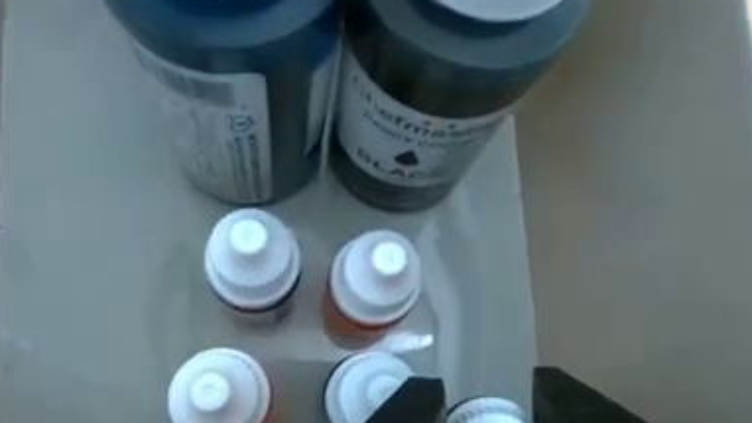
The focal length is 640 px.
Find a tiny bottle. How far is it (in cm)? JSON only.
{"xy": [369, 376], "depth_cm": 11.8}
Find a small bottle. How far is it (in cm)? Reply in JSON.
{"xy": [250, 250], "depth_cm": 10.8}
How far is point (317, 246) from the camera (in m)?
0.153
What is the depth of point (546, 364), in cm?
15.8
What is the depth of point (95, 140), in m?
0.147
